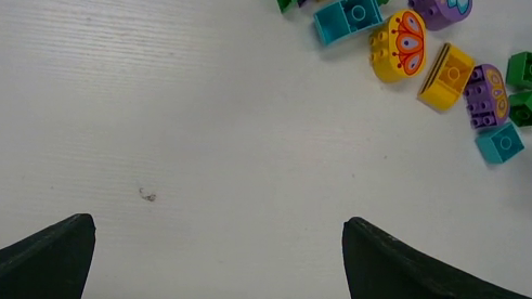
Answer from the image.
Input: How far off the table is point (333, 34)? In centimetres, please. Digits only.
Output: 2.2
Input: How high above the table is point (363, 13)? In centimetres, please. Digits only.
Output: 4.0
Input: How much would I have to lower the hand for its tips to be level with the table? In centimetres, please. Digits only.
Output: 23.8
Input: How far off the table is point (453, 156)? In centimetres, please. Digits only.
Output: 0.0
